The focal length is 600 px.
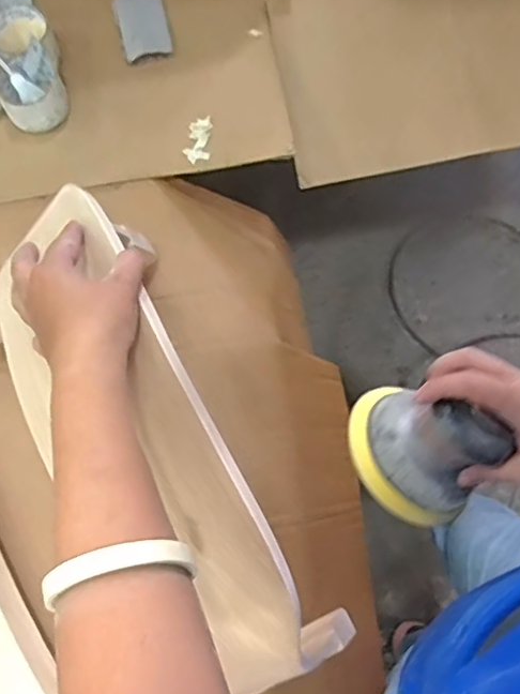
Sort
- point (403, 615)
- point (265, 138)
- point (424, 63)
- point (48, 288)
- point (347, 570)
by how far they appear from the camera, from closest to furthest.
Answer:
point (48, 288)
point (347, 570)
point (265, 138)
point (424, 63)
point (403, 615)

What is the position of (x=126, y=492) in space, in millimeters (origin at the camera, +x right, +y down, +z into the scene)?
(-74, 82, 330)

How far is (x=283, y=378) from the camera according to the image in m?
0.73

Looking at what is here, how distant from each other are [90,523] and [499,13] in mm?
936

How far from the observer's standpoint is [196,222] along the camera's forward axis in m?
0.79

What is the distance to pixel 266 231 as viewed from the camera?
0.88m

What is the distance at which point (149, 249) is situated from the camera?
0.74 metres

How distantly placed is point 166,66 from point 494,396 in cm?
68.9

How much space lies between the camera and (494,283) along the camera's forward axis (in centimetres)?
140.7

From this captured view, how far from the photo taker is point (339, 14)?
0.92m

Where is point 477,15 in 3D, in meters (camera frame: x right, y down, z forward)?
(0.312, -0.465, 0.905)

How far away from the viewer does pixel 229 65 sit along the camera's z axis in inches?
34.16

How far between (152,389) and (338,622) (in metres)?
0.34

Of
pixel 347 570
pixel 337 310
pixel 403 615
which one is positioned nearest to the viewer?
pixel 347 570

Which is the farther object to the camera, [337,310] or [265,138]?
[337,310]

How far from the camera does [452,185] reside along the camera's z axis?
1406 mm

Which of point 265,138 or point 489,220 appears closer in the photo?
point 265,138

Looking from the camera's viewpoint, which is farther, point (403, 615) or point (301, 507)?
point (403, 615)

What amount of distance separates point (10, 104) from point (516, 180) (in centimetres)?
107.7

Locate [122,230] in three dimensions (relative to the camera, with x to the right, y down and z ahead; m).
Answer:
(-0.153, -0.126, 0.701)

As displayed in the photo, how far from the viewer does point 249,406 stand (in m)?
0.70

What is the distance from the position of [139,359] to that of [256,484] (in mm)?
302

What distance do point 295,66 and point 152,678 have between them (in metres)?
0.85
